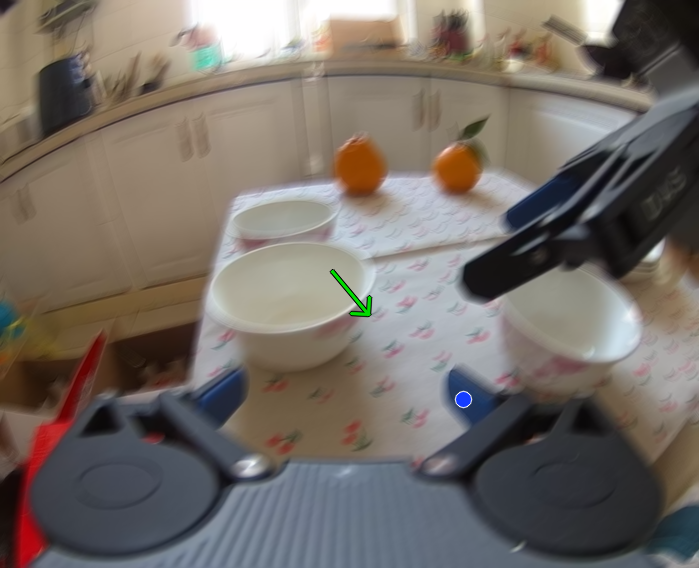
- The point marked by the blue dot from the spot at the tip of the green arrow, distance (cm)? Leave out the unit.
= 15.1
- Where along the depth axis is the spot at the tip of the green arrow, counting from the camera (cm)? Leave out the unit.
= 26.3
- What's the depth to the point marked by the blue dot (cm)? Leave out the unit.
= 11.6
